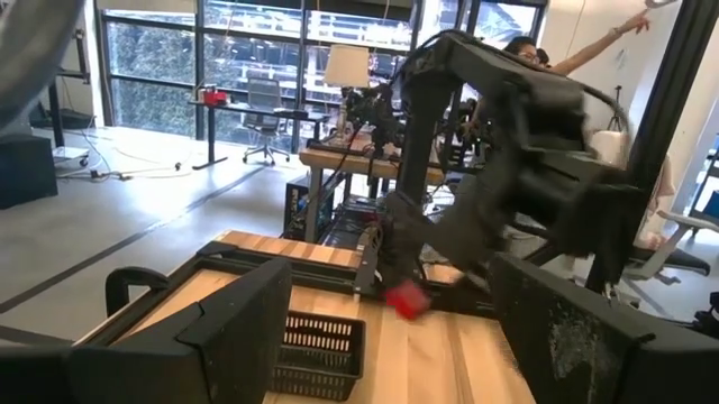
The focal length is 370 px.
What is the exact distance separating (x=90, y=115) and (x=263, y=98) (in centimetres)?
221.6

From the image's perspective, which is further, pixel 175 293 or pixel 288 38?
pixel 288 38

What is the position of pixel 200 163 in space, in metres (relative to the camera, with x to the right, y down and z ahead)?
(-1.978, -0.520, 4.443)

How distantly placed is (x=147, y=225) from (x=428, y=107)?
285.6cm

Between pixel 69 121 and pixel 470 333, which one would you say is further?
pixel 69 121

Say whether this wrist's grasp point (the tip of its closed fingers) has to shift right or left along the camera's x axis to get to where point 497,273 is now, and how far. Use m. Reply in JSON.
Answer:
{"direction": "right", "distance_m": 0.028}

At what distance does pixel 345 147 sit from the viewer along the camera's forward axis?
2.089 m

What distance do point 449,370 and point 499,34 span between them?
4.431 meters

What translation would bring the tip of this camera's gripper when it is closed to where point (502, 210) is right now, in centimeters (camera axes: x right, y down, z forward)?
(12.0, -1.5, 22.7)

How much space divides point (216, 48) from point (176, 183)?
1.909 m

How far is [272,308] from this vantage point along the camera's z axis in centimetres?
8.7

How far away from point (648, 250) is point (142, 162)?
460.9 cm

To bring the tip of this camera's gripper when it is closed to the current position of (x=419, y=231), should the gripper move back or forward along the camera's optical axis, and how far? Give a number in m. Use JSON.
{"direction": "forward", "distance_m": 0.265}

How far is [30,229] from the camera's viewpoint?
249.2 cm

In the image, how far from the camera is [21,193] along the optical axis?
111.58 inches

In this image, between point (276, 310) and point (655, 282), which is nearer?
point (276, 310)

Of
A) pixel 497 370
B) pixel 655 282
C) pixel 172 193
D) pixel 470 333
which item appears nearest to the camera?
pixel 497 370

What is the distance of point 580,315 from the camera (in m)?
0.069

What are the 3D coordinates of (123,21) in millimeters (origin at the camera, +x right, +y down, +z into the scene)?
(-3036, -2338, 4571)

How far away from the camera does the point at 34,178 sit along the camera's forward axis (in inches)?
114.61

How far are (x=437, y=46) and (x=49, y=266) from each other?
2576mm

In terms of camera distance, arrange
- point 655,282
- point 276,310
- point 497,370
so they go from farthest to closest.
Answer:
point 655,282
point 497,370
point 276,310

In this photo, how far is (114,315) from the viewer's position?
518 mm

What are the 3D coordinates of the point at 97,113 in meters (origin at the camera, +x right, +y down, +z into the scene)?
(-3.438, -1.194, 4.674)

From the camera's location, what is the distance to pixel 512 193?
32.8 cm

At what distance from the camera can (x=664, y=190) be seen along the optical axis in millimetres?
1837

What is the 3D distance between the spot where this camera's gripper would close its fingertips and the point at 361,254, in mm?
722
